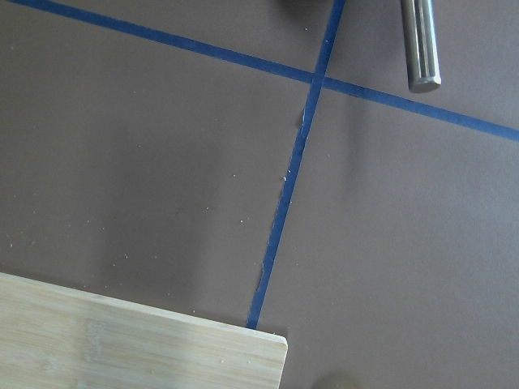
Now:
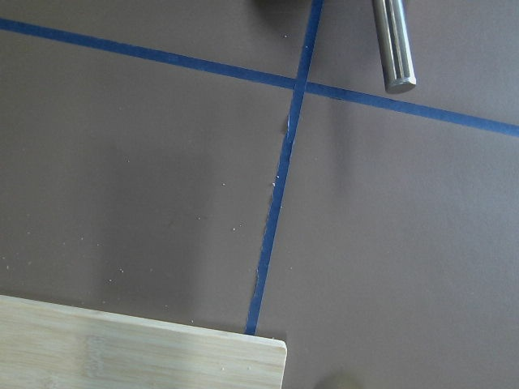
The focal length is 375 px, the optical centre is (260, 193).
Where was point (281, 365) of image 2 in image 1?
[281, 361]
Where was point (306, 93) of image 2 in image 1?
[323, 88]
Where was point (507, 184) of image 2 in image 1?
out of view
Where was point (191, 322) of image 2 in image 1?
[193, 312]
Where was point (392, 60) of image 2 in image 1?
[418, 58]
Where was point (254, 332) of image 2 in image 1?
[255, 326]
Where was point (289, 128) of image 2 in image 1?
[303, 123]
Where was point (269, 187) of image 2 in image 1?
[280, 181]
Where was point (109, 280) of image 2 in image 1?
[113, 265]
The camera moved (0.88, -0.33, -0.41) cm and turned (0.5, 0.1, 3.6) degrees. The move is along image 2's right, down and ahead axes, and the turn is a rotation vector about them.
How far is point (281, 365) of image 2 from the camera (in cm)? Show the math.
In image 1: (281, 361)
Lens distortion: small
With the camera's turn undone = (281, 361) rotated by (-0.5, -0.1, -3.6) degrees = (291, 363)
Parallax in x = 291 - 281 = 10 px
Pixels from centre = 291 - 260 = 31 px
Depth = (focal length × move right - pixels from centre × move ahead) / parallax = (375 × 0.88 - 31 × (-0.41)) / 10 = (330 - (-12.71)) / 10 = 342.71 / 10 = 34.3 cm
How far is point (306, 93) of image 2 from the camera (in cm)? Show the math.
In image 1: (323, 88)
Lens distortion: small
With the camera's turn undone = (323, 88) rotated by (-0.5, -0.1, -3.6) degrees = (316, 88)
Parallax in x = 316 - 306 = 10 px
Pixels from centre = 316 - 260 = 56 px
Depth = (focal length × move right - pixels from centre × move ahead) / parallax = (375 × 0.88 - 56 × (-0.41)) / 10 = (330 - (-22.96)) / 10 = 352.96 / 10 = 35.3 cm
